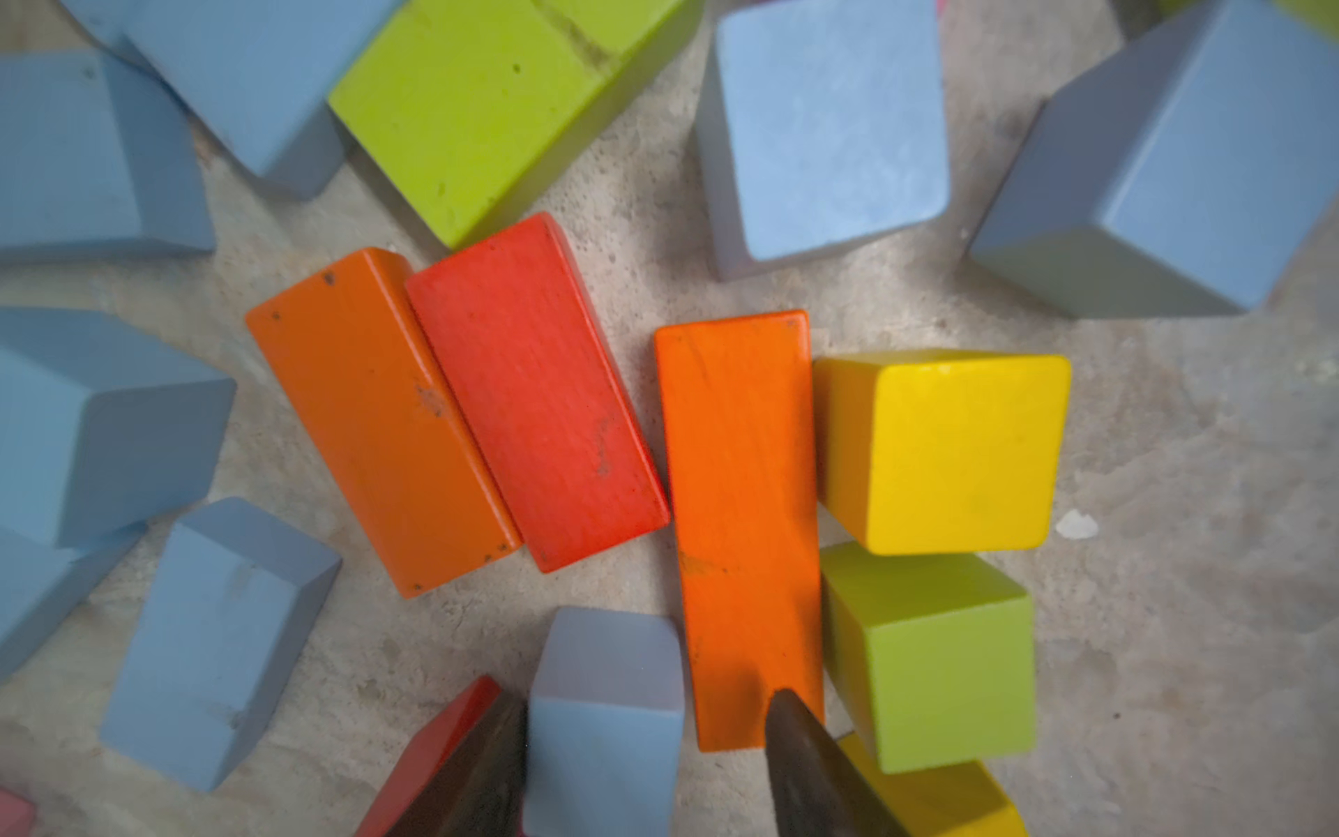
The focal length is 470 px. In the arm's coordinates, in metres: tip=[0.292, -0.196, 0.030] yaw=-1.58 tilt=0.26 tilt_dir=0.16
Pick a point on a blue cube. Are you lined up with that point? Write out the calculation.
Blue cube: pixel (605, 724)
Spot straight below the gripper: (651, 701)
Error right in the picture ~ -0.009 m
Error up in the picture ~ 0.002 m
Picture right, in the arm's axes = (cos(yaw), sin(yaw)) = (cos(-1.58), sin(-1.58)) = (-0.009, -1.000)
Picture up, in the arm's axes = (-sin(yaw), cos(yaw)) = (1.000, -0.009)
Move = error right * picture right + error up * picture up = -0.009 * (-0.009, -1.000) + 0.002 * (1.000, -0.009) = (0.002, 0.009) m
Target = tip + move = (0.292, -0.196) + (0.002, 0.009) = (0.294, -0.187) m
Distance to move = sqrt(0.002**2 + 0.009**2) = 0.009 m
Lined up (within 0.02 m)? 0.009 < 0.02, so yes
